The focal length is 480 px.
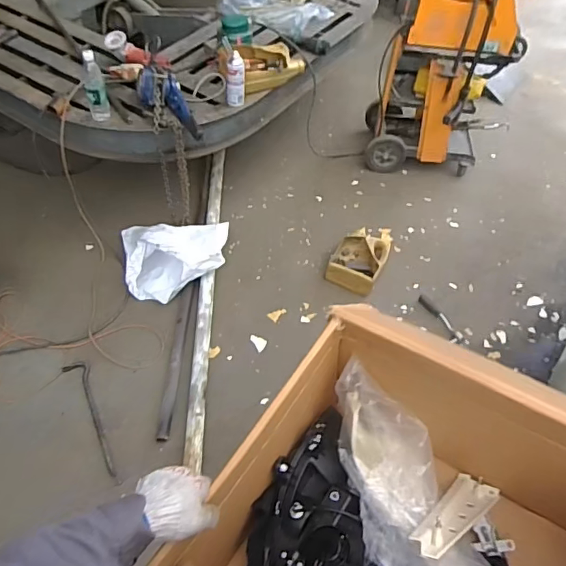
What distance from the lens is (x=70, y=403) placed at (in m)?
1.57

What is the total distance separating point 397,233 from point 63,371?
5.001ft

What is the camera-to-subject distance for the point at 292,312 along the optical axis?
6.227 feet

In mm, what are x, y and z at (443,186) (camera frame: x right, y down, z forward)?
(787, -469, 2474)

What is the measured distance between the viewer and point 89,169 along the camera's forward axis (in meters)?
1.92

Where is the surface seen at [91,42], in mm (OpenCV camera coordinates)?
(-815, -1019, 2084)

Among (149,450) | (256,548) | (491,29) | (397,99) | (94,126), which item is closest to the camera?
(256,548)

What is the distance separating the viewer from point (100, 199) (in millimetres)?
1956

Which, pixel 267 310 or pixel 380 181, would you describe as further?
pixel 380 181

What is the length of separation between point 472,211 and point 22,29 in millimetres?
2181

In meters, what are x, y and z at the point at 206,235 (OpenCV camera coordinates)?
(-0.322, -0.198, 2.021)

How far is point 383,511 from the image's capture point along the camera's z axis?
2.397 ft

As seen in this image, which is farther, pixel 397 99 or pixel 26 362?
pixel 397 99

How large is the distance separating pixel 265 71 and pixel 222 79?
6.81 inches

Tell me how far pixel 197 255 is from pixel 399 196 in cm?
108.7

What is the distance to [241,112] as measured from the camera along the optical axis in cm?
194.6

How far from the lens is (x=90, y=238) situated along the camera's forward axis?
205.0 cm

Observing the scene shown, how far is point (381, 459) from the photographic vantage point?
0.80 metres

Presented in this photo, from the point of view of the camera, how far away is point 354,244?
2.13 meters

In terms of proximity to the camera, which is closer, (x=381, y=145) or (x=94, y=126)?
(x=94, y=126)

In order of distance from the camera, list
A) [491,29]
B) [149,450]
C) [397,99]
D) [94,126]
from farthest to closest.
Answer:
[397,99] > [491,29] > [94,126] > [149,450]

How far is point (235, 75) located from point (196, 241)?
2.049 feet

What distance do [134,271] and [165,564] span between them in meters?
1.41
